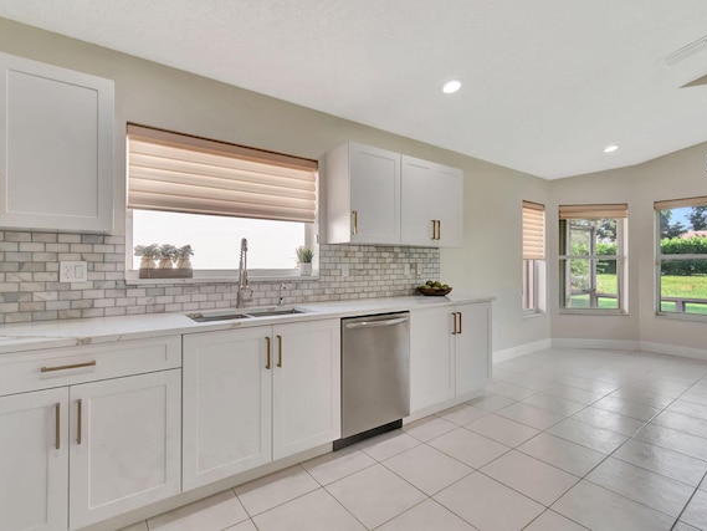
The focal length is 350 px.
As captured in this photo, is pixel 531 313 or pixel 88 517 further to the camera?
pixel 531 313

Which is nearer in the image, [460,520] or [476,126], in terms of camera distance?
[460,520]

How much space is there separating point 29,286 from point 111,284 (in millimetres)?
364

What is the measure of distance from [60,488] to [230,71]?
8.26ft

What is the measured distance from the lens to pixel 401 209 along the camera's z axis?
10.2 ft

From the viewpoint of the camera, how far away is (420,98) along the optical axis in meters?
2.94

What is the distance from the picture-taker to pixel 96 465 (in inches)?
61.7

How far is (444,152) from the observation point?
157 inches

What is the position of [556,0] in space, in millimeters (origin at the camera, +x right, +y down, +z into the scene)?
(1201, -1569, 2058)

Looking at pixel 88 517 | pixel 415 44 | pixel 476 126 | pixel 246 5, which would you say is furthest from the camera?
pixel 476 126

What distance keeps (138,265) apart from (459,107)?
9.52 feet

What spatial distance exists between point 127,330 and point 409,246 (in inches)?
104

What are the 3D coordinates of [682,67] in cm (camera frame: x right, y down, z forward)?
(276, -166, 291)

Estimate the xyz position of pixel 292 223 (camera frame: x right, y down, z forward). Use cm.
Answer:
(-53, -37, 303)

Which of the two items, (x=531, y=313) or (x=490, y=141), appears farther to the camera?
(x=531, y=313)

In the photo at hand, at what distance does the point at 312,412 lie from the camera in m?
2.23

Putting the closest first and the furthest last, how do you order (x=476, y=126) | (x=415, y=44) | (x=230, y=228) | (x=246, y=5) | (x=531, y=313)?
(x=246, y=5) < (x=415, y=44) < (x=230, y=228) < (x=476, y=126) < (x=531, y=313)

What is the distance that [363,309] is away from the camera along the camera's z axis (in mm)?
2504

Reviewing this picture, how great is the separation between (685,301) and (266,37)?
606 cm

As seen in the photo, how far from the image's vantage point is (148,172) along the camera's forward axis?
91.4 inches

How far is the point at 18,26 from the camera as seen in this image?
191 centimetres

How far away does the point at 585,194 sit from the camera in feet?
17.1

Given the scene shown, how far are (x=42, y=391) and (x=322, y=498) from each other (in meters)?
1.43
